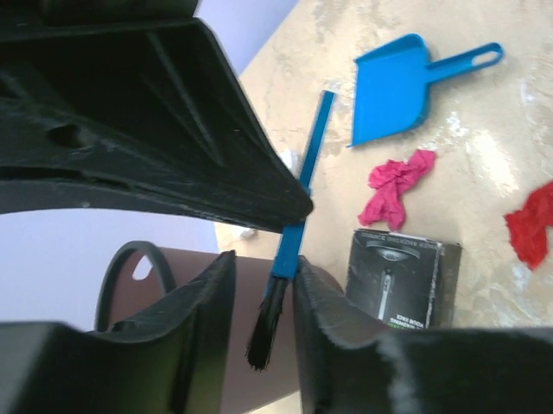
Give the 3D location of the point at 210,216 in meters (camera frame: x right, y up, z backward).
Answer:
(-0.025, -0.002, -0.117)

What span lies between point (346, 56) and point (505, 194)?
0.29m

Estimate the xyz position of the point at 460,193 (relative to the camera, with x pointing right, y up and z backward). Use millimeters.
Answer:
(183, 17, -343)

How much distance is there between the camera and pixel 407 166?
0.37 metres

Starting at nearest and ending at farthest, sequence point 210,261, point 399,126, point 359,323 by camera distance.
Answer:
point 359,323 < point 210,261 < point 399,126

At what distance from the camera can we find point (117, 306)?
389 millimetres

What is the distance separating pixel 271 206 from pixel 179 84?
48 mm

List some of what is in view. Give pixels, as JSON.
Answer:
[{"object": "brush", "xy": [311, 154]}]

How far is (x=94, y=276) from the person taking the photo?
54.0 cm

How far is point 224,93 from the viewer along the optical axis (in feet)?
0.39

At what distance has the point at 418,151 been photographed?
379 mm

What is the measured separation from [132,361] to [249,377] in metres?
0.29

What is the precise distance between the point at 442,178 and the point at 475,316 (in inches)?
5.59

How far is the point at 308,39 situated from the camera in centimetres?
55.0

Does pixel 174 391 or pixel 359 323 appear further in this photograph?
pixel 359 323

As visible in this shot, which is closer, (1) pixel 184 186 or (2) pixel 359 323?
(2) pixel 359 323

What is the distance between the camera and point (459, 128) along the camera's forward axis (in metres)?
0.35

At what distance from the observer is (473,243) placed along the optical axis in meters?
0.33
